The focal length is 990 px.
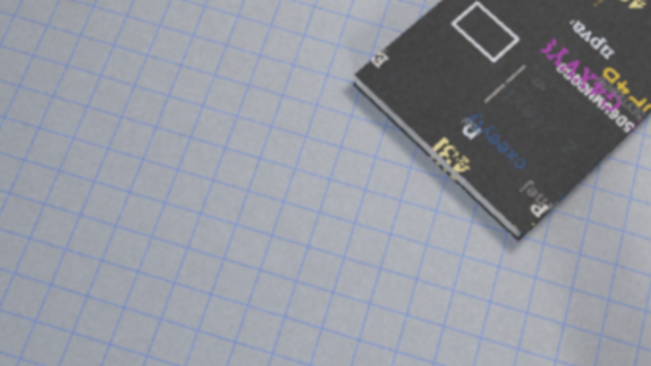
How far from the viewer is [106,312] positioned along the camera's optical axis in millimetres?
628

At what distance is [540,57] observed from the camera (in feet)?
2.253

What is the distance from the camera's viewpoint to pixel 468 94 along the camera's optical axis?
2.214 ft

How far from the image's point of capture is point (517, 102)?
2.211 feet

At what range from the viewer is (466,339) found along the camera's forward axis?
630 millimetres

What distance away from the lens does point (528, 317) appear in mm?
636

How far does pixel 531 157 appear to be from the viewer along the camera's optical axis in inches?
25.96

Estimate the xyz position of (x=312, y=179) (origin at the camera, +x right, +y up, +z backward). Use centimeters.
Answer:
(-0.8, 0.2, -66.5)

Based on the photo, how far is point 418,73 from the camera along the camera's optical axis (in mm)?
679

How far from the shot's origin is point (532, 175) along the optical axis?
0.655 meters

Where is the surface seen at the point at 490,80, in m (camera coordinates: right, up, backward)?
(0.113, 0.070, -0.679)
